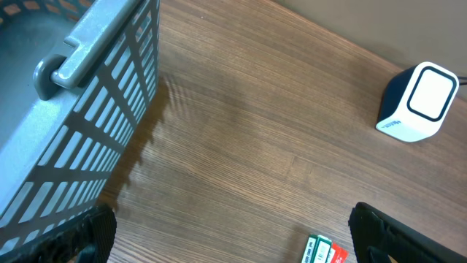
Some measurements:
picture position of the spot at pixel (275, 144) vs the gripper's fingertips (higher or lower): higher
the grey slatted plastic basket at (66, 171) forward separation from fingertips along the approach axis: 7.1 cm
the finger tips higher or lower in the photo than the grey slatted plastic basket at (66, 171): lower
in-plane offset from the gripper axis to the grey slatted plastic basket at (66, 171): 12.2 cm to the left / 2.9 cm down
